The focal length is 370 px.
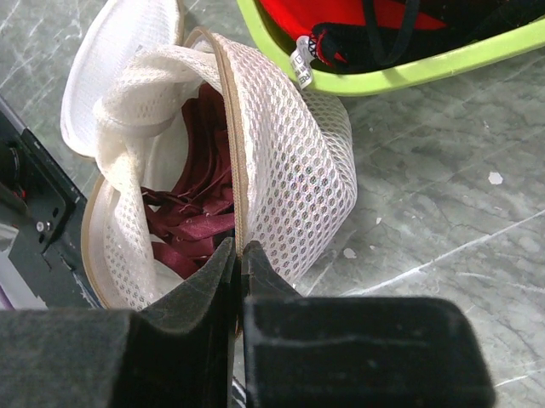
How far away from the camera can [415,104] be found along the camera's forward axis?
0.23 m

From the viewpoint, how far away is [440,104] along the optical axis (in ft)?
0.73

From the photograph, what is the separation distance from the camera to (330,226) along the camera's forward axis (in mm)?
171

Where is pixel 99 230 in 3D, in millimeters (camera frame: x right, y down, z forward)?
(-100, 15, 208)

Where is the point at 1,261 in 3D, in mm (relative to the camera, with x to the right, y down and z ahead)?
(-306, 65, 401)

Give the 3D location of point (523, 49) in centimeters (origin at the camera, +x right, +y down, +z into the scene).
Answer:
(9.4, -5.8, 14.1)

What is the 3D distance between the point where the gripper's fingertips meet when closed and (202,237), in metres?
0.08

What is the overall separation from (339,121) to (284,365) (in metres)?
0.18

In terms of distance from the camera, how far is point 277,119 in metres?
0.15

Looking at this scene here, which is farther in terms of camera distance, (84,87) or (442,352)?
(84,87)

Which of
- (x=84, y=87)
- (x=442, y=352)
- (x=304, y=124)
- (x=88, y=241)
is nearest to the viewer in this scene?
(x=442, y=352)

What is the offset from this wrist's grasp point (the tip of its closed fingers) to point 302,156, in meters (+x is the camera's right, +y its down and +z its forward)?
(0.025, -0.038, 0.006)

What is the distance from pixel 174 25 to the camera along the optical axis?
29.2 centimetres

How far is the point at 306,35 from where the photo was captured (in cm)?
16.4

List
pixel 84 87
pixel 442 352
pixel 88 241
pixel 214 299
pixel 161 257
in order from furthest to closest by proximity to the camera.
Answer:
pixel 84 87, pixel 161 257, pixel 88 241, pixel 214 299, pixel 442 352

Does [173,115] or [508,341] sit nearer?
[508,341]

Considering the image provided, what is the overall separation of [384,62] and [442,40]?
0.03 m

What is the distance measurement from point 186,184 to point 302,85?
126 millimetres

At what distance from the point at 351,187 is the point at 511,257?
0.11 m

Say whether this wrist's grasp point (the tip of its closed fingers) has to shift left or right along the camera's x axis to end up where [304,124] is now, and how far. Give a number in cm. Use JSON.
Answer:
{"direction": "right", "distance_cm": 2.5}

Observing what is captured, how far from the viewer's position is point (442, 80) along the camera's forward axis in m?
0.22

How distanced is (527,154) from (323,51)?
131 millimetres

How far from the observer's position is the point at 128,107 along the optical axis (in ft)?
0.69

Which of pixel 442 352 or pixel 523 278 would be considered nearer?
pixel 442 352

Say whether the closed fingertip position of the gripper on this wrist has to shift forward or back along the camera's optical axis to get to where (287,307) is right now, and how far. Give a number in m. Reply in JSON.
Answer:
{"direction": "back", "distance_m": 0.115}

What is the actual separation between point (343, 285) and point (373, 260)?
0.086 ft

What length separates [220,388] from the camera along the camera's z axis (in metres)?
0.07
